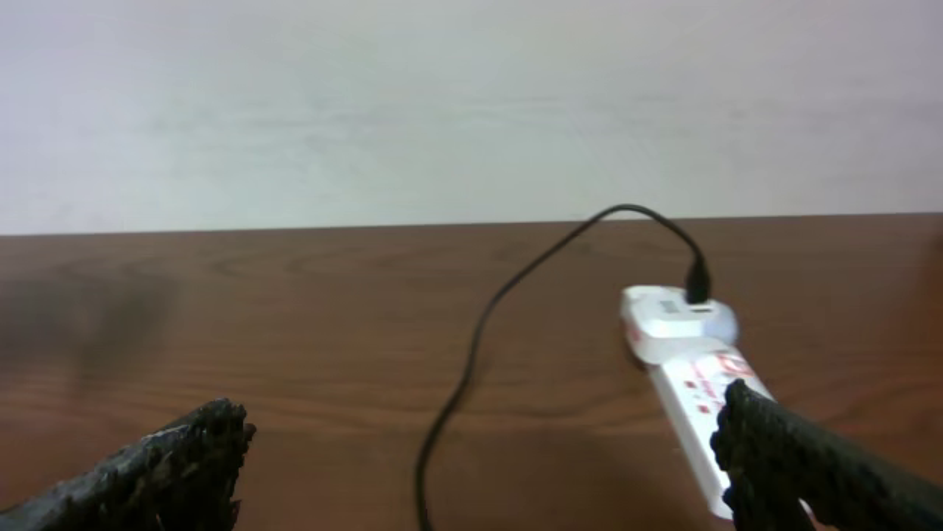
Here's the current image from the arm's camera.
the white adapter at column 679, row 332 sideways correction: 14.4cm right
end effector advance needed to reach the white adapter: 20.7cm
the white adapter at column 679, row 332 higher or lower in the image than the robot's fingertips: higher
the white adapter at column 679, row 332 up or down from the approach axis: down
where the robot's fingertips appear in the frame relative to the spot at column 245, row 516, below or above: above
